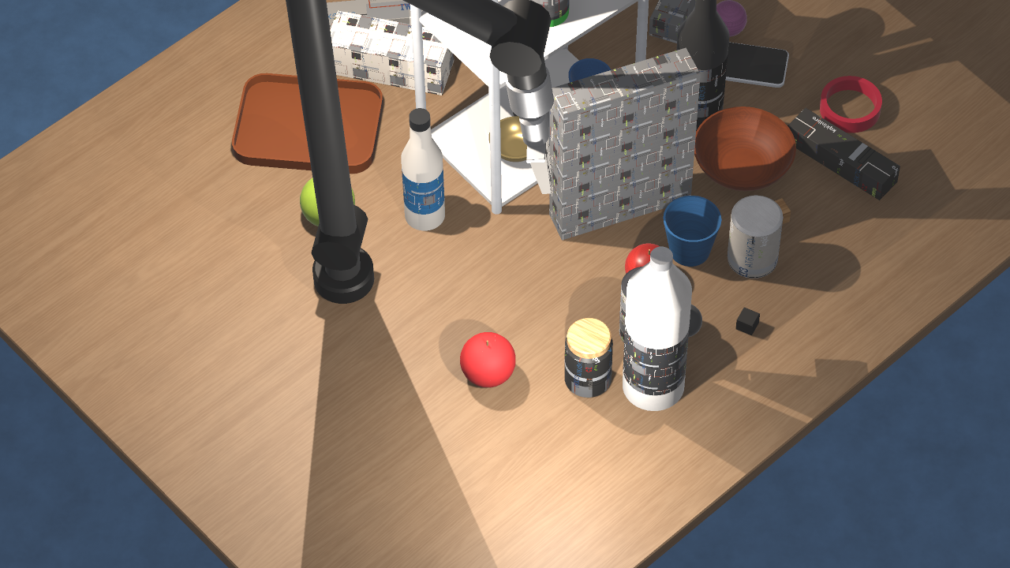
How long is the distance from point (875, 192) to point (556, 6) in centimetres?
57.4

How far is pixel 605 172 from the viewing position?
3.923 metres

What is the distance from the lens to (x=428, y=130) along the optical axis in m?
3.875

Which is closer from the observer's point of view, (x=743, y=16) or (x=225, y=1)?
(x=743, y=16)

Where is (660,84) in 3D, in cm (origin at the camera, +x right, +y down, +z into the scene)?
(21.7, -27.9, 380.8)

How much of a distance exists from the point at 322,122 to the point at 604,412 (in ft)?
1.926

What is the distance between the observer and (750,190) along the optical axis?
403.0cm

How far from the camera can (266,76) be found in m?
4.185

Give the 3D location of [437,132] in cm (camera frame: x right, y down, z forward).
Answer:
(-10.2, -23.0, 412.9)

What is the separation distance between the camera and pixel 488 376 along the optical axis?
381.9cm

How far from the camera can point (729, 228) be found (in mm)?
4028

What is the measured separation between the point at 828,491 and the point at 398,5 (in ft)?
3.610

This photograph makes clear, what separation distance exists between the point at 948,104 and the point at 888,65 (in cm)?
11.7

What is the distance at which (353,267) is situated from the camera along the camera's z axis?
154.36 inches

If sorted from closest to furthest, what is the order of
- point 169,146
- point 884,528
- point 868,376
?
1. point 868,376
2. point 169,146
3. point 884,528

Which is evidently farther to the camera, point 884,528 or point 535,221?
point 884,528

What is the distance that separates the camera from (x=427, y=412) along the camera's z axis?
384.4 centimetres

